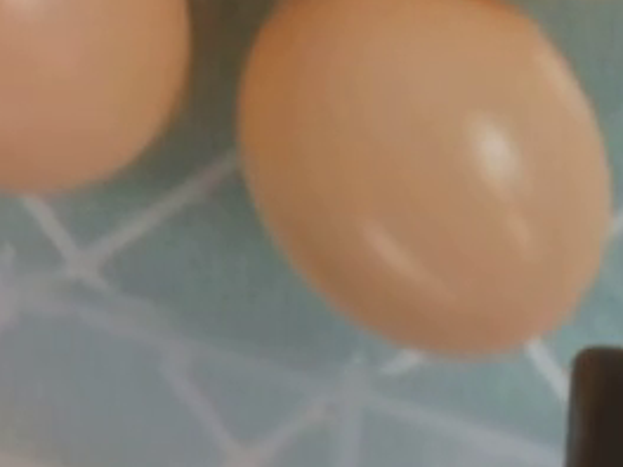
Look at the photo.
From the camera's point of view, is the surface at 345,60 more than 10 cm away?
Options: No | Yes
Yes
From the camera's point of view, is the surface at 298,296 more than 30 cm away?
Options: Yes | No
No
From the camera's point of view, is the surface at 265,187 more than 10 cm away?
Options: No | Yes
Yes
From the camera's point of view, is the surface at 541,321 more than 7 cm away?
Options: Yes | No
Yes
From the camera's point of view, is the surface at 602,331 more than 50 cm away?
Options: No | Yes
No
From the camera's point of view, is the surface at 543,67 more than 10 cm away?
Options: No | Yes
Yes
